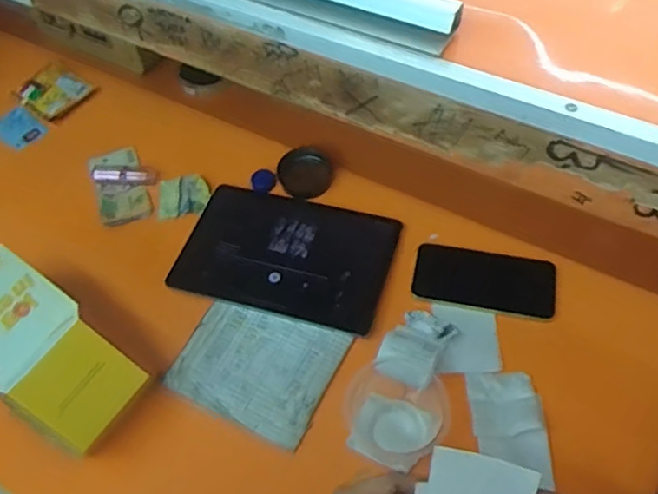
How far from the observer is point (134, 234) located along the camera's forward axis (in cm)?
72.8

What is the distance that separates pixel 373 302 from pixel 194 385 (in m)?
0.215

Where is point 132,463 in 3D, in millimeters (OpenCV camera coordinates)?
(-229, 252, 663)

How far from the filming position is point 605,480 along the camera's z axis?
52.0 centimetres

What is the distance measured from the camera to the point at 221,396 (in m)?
0.598

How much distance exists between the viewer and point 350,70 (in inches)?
14.93

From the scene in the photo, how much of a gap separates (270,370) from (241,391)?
0.037 m

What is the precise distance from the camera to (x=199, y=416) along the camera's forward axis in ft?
2.173

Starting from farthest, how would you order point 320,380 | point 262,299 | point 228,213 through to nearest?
point 228,213, point 262,299, point 320,380

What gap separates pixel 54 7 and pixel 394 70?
32.8 centimetres

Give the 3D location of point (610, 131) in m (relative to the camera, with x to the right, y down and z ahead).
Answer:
(0.156, -0.064, 0.313)

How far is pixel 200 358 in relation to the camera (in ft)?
2.043

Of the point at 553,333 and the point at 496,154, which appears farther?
the point at 553,333

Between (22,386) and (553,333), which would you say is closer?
(22,386)

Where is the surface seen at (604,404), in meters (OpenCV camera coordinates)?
(0.272, 0.155, 0.557)

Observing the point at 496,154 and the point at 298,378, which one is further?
the point at 298,378

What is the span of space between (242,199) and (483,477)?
0.477 m

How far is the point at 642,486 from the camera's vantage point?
511 mm

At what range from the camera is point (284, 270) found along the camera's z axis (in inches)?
26.30

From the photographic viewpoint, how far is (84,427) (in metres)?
0.530

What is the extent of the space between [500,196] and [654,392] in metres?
0.282

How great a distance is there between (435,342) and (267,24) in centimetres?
36.5

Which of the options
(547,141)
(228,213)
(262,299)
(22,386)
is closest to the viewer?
(547,141)
